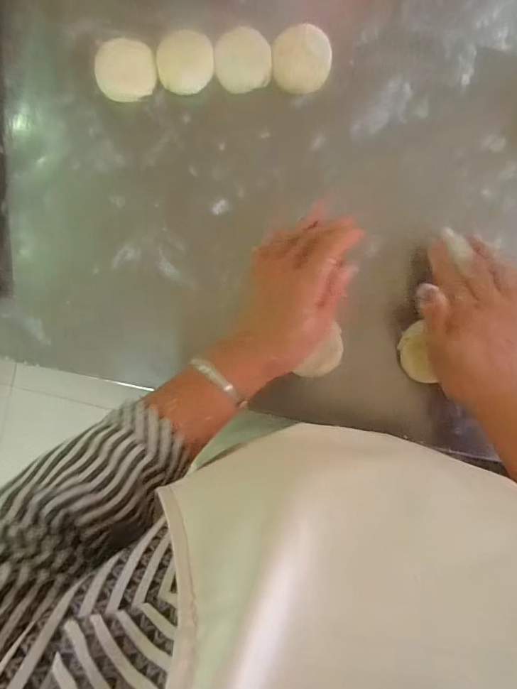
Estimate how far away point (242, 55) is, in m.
0.414
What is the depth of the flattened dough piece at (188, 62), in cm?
42.7
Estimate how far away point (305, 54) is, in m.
0.406
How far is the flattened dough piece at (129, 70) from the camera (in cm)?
42.7
